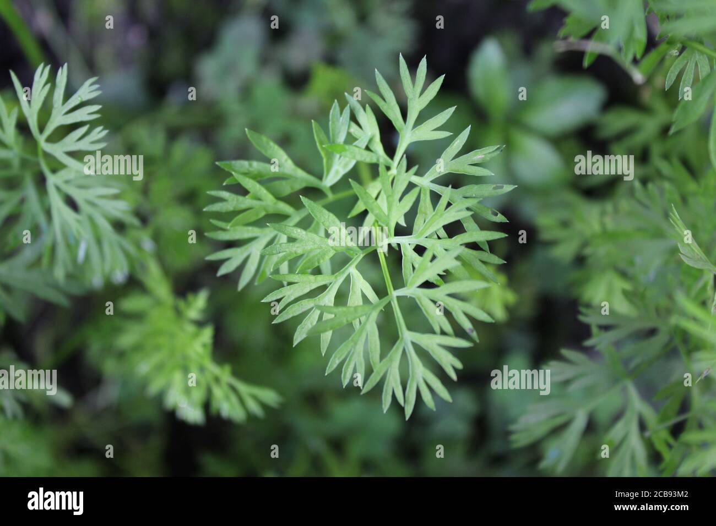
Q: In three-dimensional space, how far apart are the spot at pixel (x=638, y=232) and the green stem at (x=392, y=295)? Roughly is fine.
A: Around 15 cm.
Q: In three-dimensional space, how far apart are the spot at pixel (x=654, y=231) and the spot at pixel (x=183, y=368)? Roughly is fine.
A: Around 25 cm.
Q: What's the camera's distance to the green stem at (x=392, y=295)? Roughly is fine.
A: Around 33 cm.
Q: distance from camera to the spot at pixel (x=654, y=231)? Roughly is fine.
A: Around 41 cm.
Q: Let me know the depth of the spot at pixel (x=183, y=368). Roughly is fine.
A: Around 44 cm.
